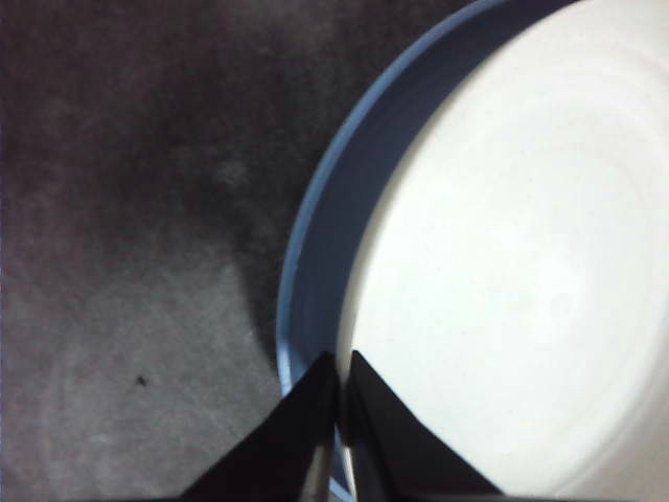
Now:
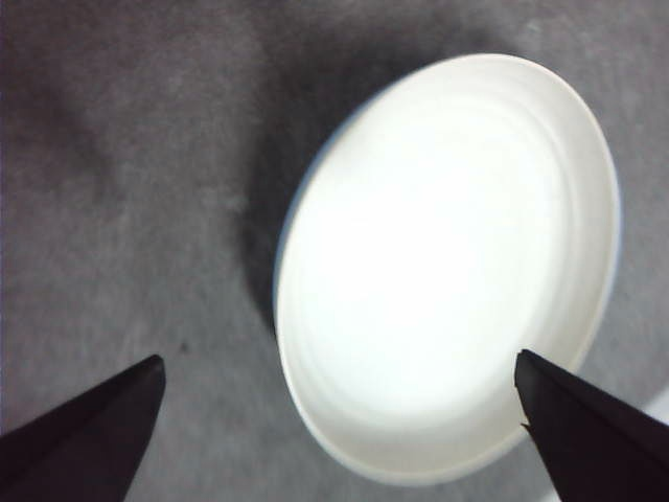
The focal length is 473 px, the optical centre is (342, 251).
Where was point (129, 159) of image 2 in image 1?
[62, 93]
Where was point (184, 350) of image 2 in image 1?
[141, 383]
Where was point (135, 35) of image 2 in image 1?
out of view
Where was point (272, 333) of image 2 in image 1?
[268, 357]
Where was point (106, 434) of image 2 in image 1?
on the gripper
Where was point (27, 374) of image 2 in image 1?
out of view
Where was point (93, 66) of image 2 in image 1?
out of view
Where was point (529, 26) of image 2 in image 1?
out of view
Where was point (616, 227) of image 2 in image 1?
out of view
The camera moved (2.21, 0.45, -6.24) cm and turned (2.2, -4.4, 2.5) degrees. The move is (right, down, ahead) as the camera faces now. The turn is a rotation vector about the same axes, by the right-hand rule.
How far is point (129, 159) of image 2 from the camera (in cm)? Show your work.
Match in image 1: (62, 93)
Lens distortion: small
Corrected for the turn = (62, 93) rotated by (-2.2, 4.4, -2.5) degrees = (106, 130)
Parallax in y = 130 - 159 = -29 px
Pixels from centre = 130 - 251 = -121 px
Depth = (focal length * move down - pixels from centre * move ahead) / parallax = (473 * 0.45 - (-121) * (-6.24)) / (-29) = (212.85 - 755.04) / (-29) = -542.19 / (-29) = 18.7 cm
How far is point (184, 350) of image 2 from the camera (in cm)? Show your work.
Match in image 1: (141, 383)
Lens distortion: small
Corrected for the turn = (141, 383) rotated by (-2.2, 4.4, -2.5) degrees = (187, 406)
Parallax in y = 406 - 350 = 56 px
Pixels from centre = 406 - 251 = 155 px
Depth = (focal length * move down - pixels from centre * move ahead) / parallax = (473 * 0.45 - 155 * (-6.24)) / 56 = (212.85 - (-967.2)) / 56 = 1180.05 / 56 = 21.1 cm
